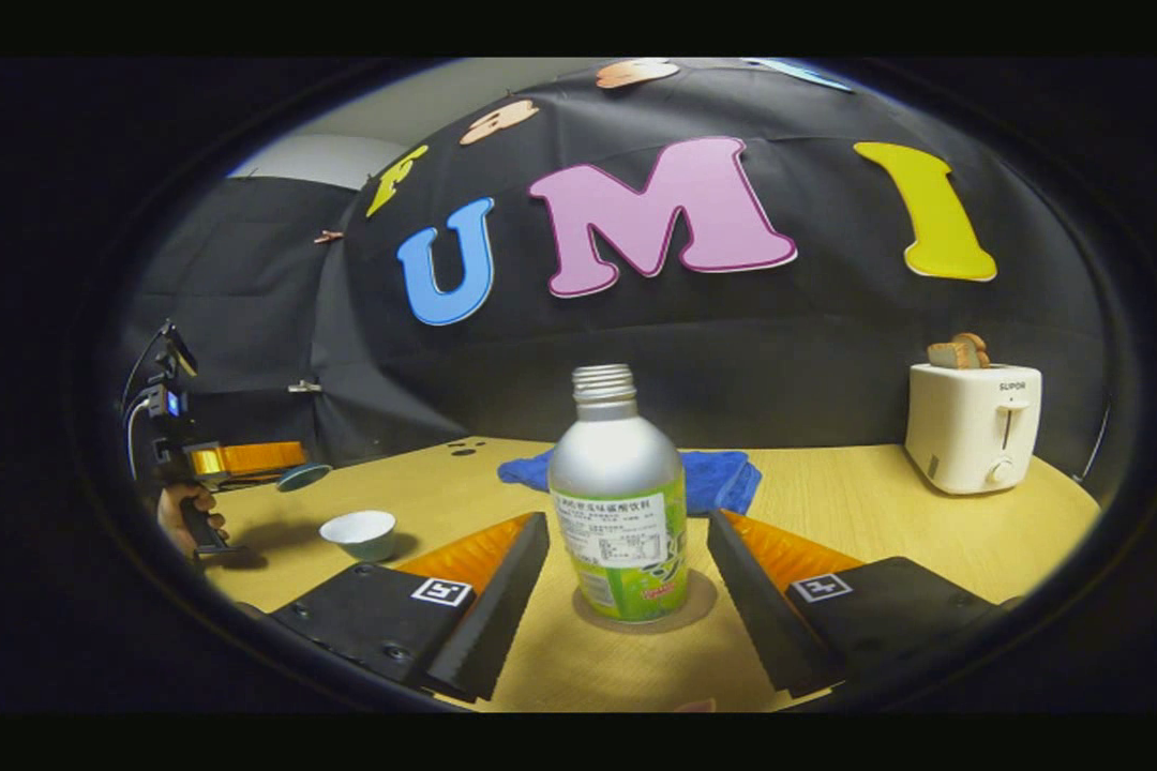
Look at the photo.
width (the bottle) - 2.7 inches
nearer to lens (the bottle / the round brown coaster) - the bottle
the bottle at pixel (617, 503)–the round brown coaster at pixel (690, 606) distance - 5.1 inches
